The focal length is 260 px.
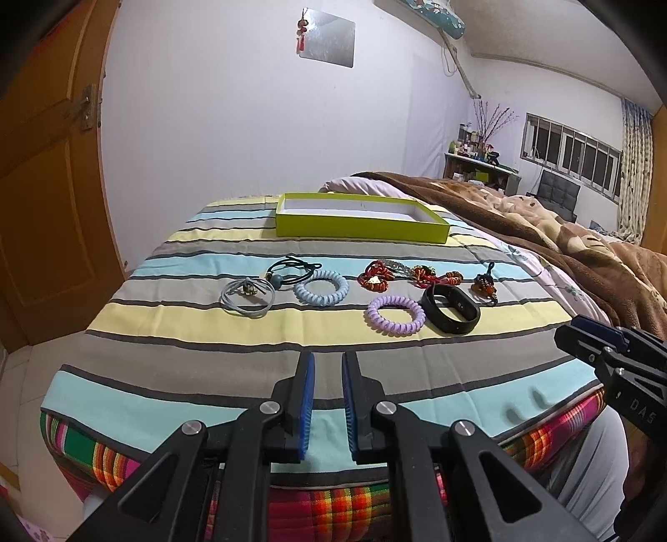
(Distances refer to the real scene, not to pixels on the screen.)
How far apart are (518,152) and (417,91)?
1.27m

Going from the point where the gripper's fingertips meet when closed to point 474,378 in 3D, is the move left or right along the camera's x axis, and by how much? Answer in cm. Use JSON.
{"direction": "right", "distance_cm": 11.2}

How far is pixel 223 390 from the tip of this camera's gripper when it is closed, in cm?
8.0

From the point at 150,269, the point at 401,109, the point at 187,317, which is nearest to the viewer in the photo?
the point at 187,317

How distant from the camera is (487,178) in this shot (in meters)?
2.08

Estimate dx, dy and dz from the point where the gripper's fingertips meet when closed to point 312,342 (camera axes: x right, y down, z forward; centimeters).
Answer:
(-1.5, 0.5, 6.8)

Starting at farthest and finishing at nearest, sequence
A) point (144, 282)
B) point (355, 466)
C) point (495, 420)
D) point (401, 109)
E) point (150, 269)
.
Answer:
1. point (401, 109)
2. point (150, 269)
3. point (144, 282)
4. point (495, 420)
5. point (355, 466)

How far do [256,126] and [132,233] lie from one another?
866 mm

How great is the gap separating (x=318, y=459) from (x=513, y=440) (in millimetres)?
134

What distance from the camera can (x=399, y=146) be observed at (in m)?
1.78

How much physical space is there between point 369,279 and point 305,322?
9.3cm

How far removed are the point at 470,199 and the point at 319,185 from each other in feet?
3.14

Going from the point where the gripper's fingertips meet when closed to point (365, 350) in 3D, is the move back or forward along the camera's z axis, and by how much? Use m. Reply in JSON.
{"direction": "forward", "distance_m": 0.064}

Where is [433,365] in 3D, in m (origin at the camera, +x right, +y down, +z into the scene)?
(0.080, 0.057, 0.183)

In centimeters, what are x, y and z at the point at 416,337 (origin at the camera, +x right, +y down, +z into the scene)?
(7.3, 3.9, 20.9)

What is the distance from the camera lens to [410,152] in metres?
1.88

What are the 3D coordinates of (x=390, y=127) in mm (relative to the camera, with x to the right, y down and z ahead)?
(453, -1253, 1629)

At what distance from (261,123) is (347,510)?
1507mm

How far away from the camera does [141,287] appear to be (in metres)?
0.24

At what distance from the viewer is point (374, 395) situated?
0.290ft

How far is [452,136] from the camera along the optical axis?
6.889 ft

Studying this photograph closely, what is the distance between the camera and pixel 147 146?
84.6 cm

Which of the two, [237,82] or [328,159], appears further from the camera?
[328,159]

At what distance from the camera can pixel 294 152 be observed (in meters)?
1.34

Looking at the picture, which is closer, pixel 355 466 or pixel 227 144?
pixel 355 466

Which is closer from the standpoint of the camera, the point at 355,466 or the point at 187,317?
the point at 355,466
